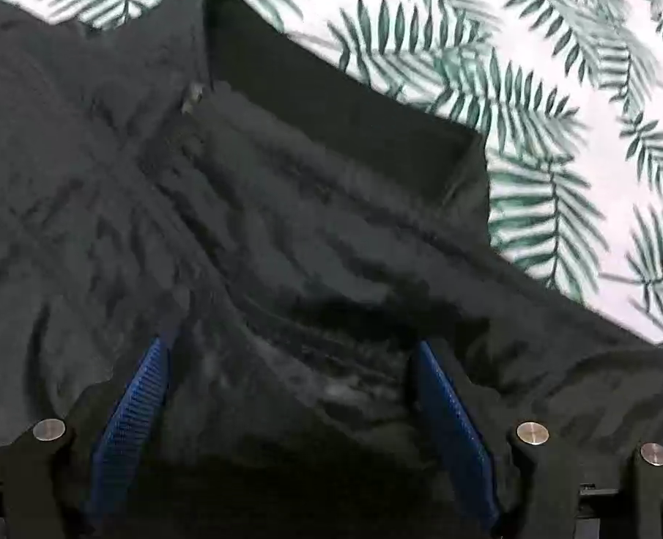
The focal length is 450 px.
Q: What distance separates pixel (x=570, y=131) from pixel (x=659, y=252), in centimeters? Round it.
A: 9 centimeters
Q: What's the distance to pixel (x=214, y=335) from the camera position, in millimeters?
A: 129 millimeters
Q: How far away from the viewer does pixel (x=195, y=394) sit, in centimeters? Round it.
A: 13 centimeters
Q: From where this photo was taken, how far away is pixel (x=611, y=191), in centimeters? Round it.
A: 22 centimeters
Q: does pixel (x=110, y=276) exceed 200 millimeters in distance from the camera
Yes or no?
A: no
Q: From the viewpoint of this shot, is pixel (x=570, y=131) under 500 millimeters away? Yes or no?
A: yes
